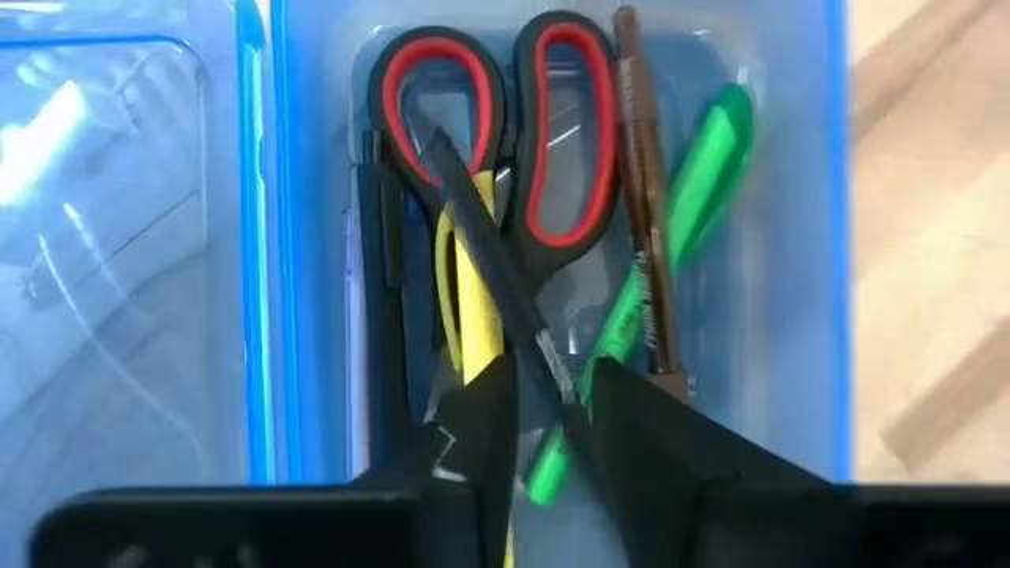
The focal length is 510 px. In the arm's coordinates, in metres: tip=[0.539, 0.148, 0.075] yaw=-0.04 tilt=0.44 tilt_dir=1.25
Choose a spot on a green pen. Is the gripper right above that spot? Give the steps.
Green pen: pixel (676, 240)
Spot straight below the gripper: (531, 366)
Gap right in the picture ≈ 0.046 m
Gap up in the picture ≈ 0.037 m
Picture right, in the arm's axes = (cos(yaw), sin(yaw)) = (cos(-0.04), sin(-0.04)) = (0.999, -0.040)
Picture up, in the arm's axes = (-sin(yaw), cos(yaw)) = (0.040, 0.999)
Move = gap right · picture right + gap up · picture up = 0.046 · (0.999, -0.040) + 0.037 · (0.040, 0.999) = (0.047, 0.035) m
New position = tip + move = (0.539, 0.148) + (0.047, 0.035) = (0.586, 0.183) m
Distance to move = √(0.047² + 0.035²) = 0.059 m
Lined up (within 0.02 m)? 0.059 ≥ 0.02, so no
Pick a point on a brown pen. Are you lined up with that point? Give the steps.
Brown pen: pixel (635, 188)
Spot straight below the gripper: (531, 366)
Gap right in the picture ≈ 0.031 m
Gap up in the picture ≈ 0.051 m
Picture right, in the arm's axes = (cos(yaw), sin(yaw)) = (cos(-0.04), sin(-0.04)) = (0.999, -0.040)
Picture up, in the arm's axes = (-sin(yaw), cos(yaw)) = (0.040, 0.999)
Move = gap right · picture right + gap up · picture up = 0.031 · (0.999, -0.040) + 0.051 · (0.040, 0.999) = (0.033, 0.050) m
New position = tip + move = (0.539, 0.148) + (0.033, 0.050) = (0.572, 0.198) m
Distance to move = √(0.033² + 0.050²) = 0.060 m
Lined up (within 0.02 m)? 0.060 ≥ 0.02, so no
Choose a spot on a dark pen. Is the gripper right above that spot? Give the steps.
Dark pen: pixel (497, 276)
Spot straight below the gripper: (531, 366)
Gap right in the picture ≈ -0.010 m
Gap up in the picture ≈ 0.025 m
Picture right, in the arm's axes = (cos(yaw), sin(yaw)) = (cos(-0.04), sin(-0.04)) = (0.999, -0.040)
Picture up, in the arm's axes = (-sin(yaw), cos(yaw)) = (0.040, 0.999)
Move = gap right · picture right + gap up · picture up = -0.010 · (0.999, -0.040) + 0.025 · (0.040, 0.999) = (-0.009, 0.025) m
New position = tip + move = (0.539, 0.148) + (-0.009, 0.025) = (0.530, 0.173) m
Distance to move = √((-0.009)² + 0.025²) = 0.027 m
Lined up (within 0.02 m)? 0.027 ≥ 0.02, so no
